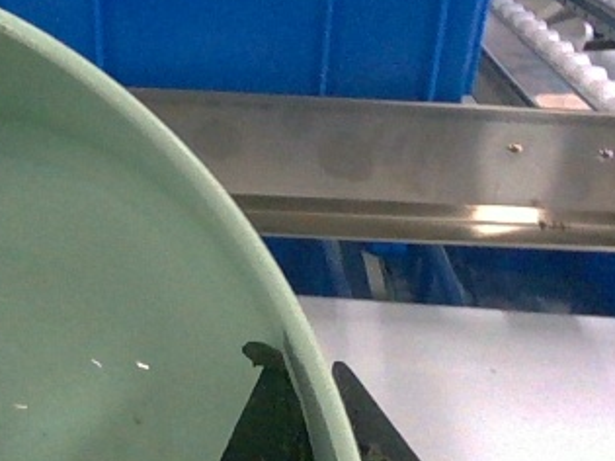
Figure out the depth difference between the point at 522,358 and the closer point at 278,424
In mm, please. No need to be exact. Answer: Something like 497 millimetres.
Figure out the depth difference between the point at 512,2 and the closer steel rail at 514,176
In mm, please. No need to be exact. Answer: Something like 362 millimetres.
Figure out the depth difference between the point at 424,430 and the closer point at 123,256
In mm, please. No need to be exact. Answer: Something like 416 millimetres.
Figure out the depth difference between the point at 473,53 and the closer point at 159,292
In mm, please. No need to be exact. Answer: Something like 385 millimetres.
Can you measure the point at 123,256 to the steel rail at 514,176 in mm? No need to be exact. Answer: It's about 444 millimetres.
